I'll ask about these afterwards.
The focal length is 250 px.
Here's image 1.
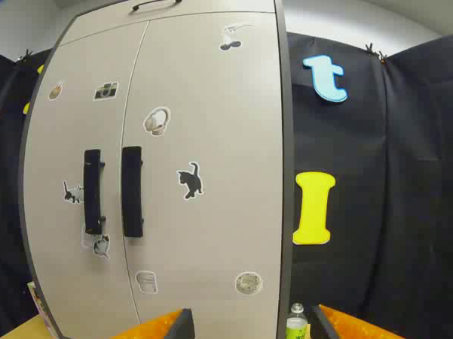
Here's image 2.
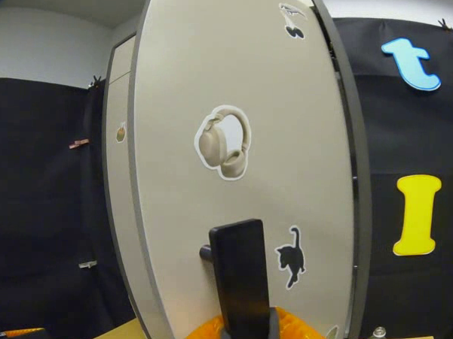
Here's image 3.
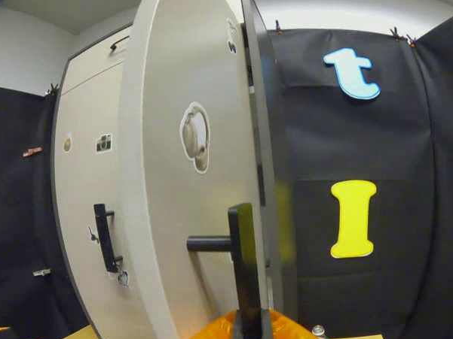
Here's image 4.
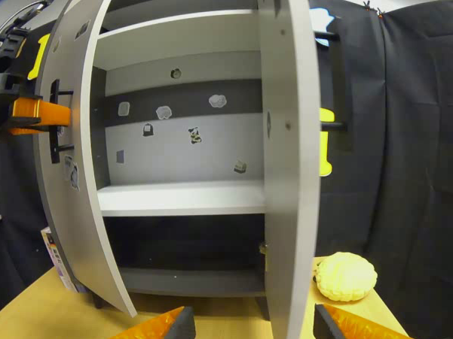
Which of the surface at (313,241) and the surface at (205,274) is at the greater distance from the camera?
The surface at (205,274).

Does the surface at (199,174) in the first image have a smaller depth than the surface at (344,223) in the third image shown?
Yes.

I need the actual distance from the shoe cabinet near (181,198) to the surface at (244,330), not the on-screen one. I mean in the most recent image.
0.359 m.

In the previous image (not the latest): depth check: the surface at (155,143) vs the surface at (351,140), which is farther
The surface at (351,140).

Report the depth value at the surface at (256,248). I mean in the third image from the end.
0.118 m.

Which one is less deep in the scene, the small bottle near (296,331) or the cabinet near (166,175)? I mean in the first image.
The cabinet.

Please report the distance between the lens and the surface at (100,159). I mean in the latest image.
0.641 m.

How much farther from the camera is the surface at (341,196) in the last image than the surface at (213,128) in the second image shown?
0.709 m.

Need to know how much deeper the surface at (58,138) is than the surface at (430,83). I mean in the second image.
0.359 m.

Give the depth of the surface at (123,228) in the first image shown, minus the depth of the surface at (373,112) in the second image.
-0.275 m.

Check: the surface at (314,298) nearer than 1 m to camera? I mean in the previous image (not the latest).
Yes.

